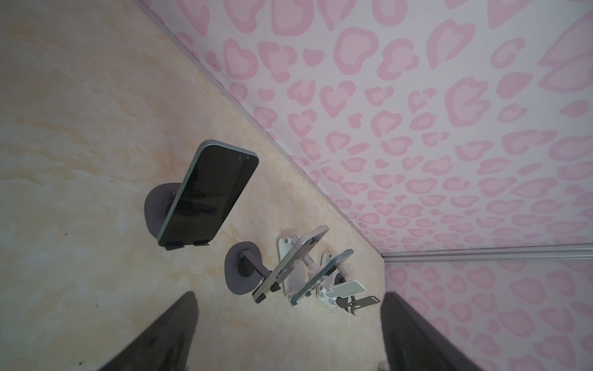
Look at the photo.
Seen from the camera, to align the gripper with the teal phone, should I move the teal phone right or left?
1: left
2: right
-> 2
Turn this photo upside down. Is the gripper then to the left or right of the teal phone?
1: left
2: right
-> 1
